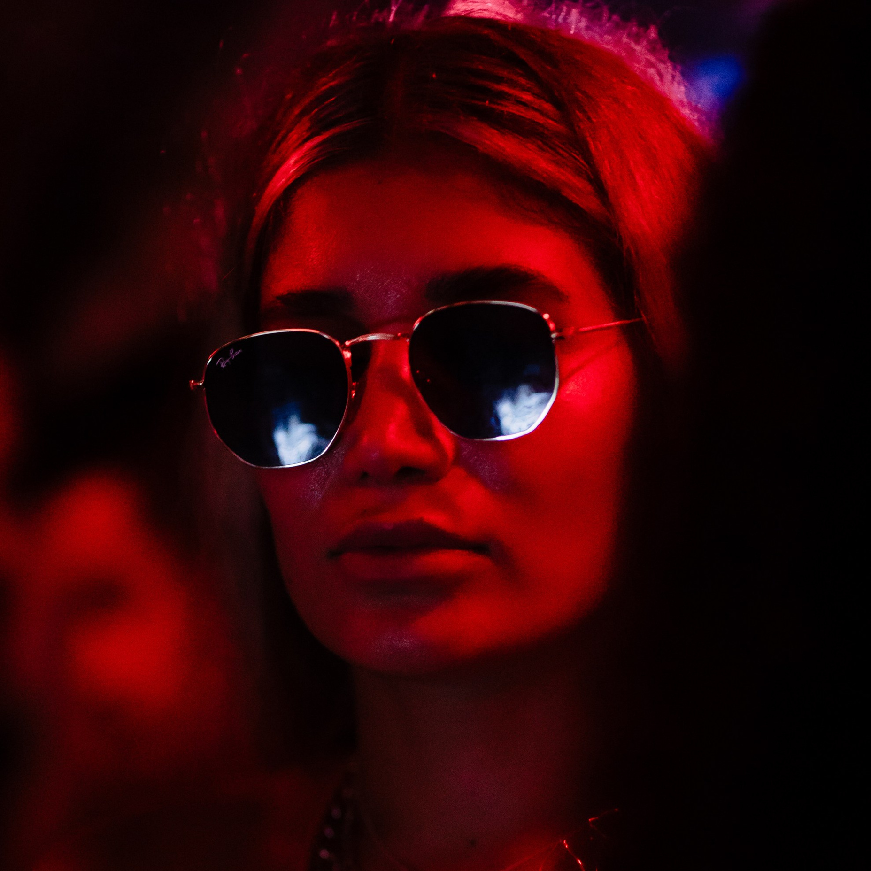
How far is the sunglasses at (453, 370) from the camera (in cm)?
145.6
